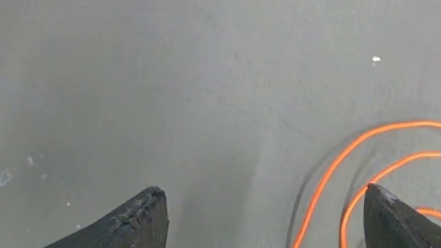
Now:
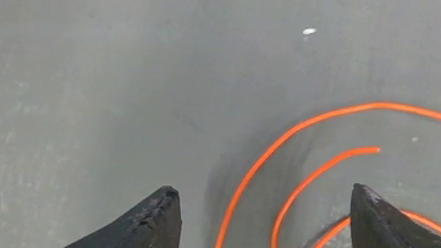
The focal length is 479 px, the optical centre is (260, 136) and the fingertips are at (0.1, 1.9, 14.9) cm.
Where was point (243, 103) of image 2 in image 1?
[325, 110]
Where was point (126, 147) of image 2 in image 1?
[229, 135]
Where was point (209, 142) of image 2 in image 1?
[297, 139]
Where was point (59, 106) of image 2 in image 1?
[177, 93]
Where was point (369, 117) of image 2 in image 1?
[418, 133]
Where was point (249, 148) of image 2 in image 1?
[327, 147]
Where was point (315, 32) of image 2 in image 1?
[381, 60]
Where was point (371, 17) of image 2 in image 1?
[421, 55]
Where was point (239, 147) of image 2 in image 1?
[320, 146]
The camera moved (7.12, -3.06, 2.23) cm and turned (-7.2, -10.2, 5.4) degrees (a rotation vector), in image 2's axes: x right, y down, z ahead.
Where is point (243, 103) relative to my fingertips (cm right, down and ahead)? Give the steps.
In image 1: (325, 110)
Lens distortion: small
Corrected for the turn = (325, 110) rotated by (7.2, 10.2, -5.4) degrees = (411, 36)
Disparity in x = 411 − 243 = 168 px
Pixels from centre = 411 − 260 = 151 px
Depth = (focal length × move right − pixels from centre × move ahead) ÷ disparity = (479 × 7.12 − 151 × 2.23) ÷ 168 = (3410.48 − 336.73) ÷ 168 = 3073.75 ÷ 168 = 18.3 cm
Right of the camera = (x − centre x) × depth ÷ focal length = (243 − 260) × 18.3 ÷ 479 = -0.6 cm
Down from the camera = (y − centre y) × depth ÷ focal length = (103 − 136) × 18.3 ÷ 479 = -1.3 cm
From the fingertips = (right, down, depth) − fingertips = (-0.6, -1.3, 18.3) − (0.1, 1.9, 14.9) = (-0.7, -3.2, 3.4) cm
Between the fingers? no
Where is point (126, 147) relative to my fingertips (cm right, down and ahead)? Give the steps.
In image 1: (229, 135)
Lens distortion: small
Corrected for the turn = (229, 135) rotated by (7.2, 10.2, -5.4) degrees = (312, 73)
Disparity in x = 312 − 126 = 186 px
Pixels from centre = 312 − 260 = 52 px
Depth = (focal length × move right − pixels from centre × move ahead) ÷ disparity = (479 × 7.12 − 52 × 2.23) ÷ 186 = (3410.48 − 115.96) ÷ 186 = 3294.52 ÷ 186 = 17.7 cm
Right of the camera = (x − centre x) × depth ÷ focal length = (126 − 260) × 17.7 ÷ 479 = -5.0 cm
Down from the camera = (y − centre y) × depth ÷ focal length = (147 − 136) × 17.7 ÷ 479 = 0.4 cm
From the fingertips = (right, down, depth) − fingertips = (-5.0, 0.4, 17.7) − (0.1, 1.9, 14.9) = (-5.1, -1.5, 2.8) cm
Between the fingers? no
